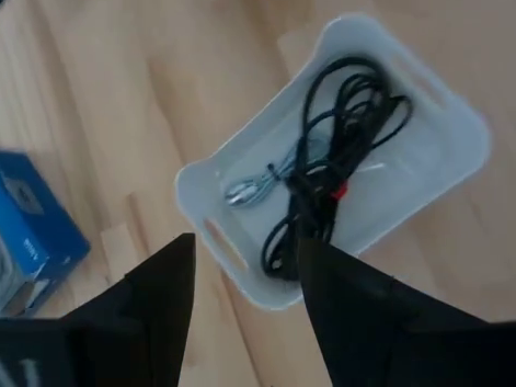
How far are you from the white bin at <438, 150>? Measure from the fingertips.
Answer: 26.0 cm
